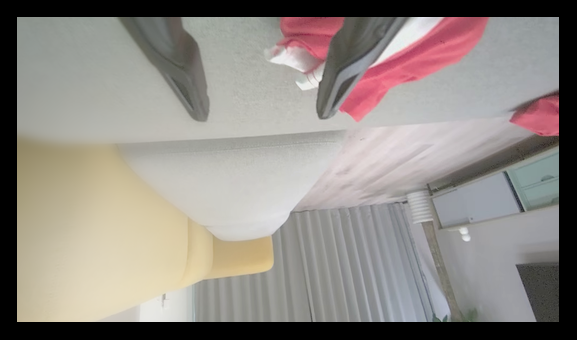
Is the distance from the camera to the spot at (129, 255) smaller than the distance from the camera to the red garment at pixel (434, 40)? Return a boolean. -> False
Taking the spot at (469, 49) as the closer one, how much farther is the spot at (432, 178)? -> 268.3 cm.
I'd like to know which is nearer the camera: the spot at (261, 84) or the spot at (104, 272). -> The spot at (261, 84).
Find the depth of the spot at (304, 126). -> 43.8 cm.
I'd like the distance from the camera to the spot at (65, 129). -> 35.5 cm.
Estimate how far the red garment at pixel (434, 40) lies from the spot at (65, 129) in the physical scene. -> 46.4 cm.
